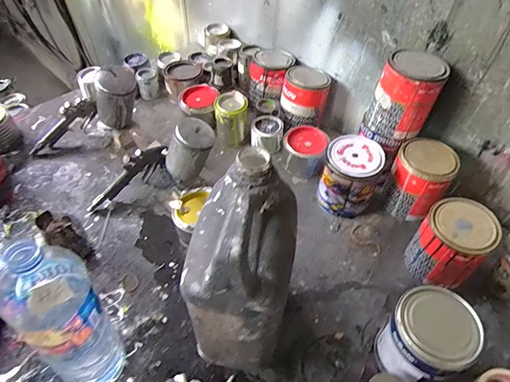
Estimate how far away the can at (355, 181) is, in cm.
73.6
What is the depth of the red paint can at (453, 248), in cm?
63.5
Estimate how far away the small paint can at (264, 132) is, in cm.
87.4
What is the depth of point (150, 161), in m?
0.694
